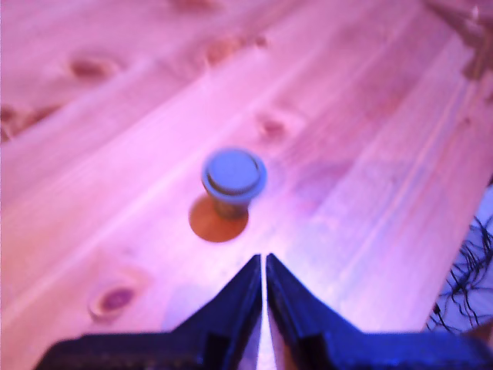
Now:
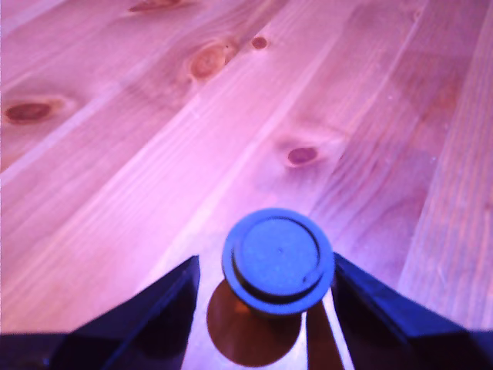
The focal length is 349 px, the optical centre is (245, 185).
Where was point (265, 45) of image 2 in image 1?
[265, 43]
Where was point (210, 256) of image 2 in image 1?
[196, 178]
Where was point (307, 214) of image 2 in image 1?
[266, 164]
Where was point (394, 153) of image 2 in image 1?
[338, 135]
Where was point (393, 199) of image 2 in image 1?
[327, 164]
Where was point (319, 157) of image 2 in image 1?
[284, 129]
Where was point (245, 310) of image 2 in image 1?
[212, 212]
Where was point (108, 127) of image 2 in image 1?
[141, 87]
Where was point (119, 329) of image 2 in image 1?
on the gripper
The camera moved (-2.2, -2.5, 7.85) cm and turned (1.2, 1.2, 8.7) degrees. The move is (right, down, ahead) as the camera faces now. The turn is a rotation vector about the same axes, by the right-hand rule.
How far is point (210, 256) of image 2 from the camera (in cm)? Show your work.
Same point in image 1: (196, 178)
Lens distortion: small
With the camera's turn undone = (196, 178) rotated by (-1.2, -1.2, -8.7) degrees = (189, 193)
Parallax in y = 193 - 256 = -63 px
Pixels from centre = 193 - 185 = 8 px
Depth = (focal length * move down - pixels from centre * move ahead) / parallax = (349 * (-2.5) - 8 * 7.85) / (-63) = (-872.5 - 62.8) / (-63) = -935.3 / (-63) = 14.8 cm
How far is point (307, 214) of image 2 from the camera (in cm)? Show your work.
Same point in image 1: (266, 164)
Lens distortion: small
With the camera's turn undone = (266, 164) rotated by (-1.2, -1.2, -8.7) degrees = (256, 169)
Parallax in x = 256 - 307 = -51 px
Pixels from centre = 256 - 245 = 11 px
Depth = (focal length * move right - pixels from centre * move ahead) / parallax = (349 * (-2.2) - 11 * 7.85) / (-51) = (-767.8 - 86.35) / (-51) = -854.15 / (-51) = 16.7 cm
